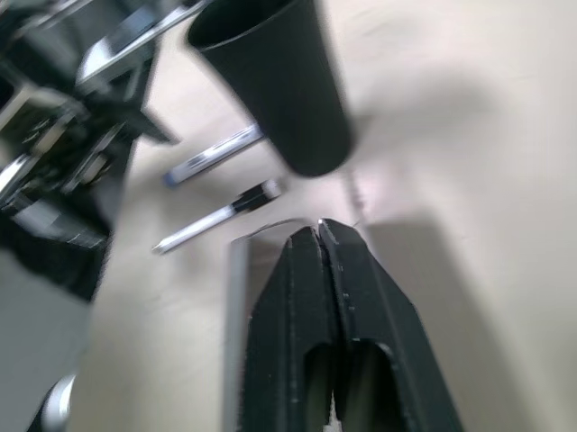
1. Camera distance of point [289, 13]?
Its depth is about 17 centimeters.
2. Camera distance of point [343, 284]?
Its depth is about 7 centimeters.
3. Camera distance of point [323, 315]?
Its depth is about 6 centimeters.
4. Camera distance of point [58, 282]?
Its depth is about 88 centimeters.
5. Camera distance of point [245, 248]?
Its depth is about 24 centimeters.
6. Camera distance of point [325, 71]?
Its depth is about 20 centimeters.
